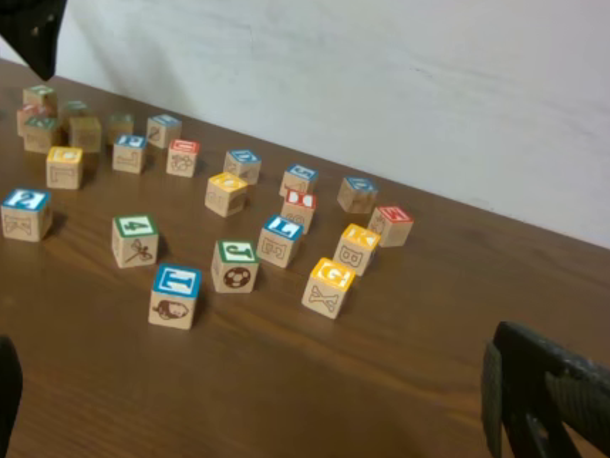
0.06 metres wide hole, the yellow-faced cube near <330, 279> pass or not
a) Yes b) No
a)
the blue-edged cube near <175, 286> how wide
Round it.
0.03 metres
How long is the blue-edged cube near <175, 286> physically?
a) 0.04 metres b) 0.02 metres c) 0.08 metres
a)
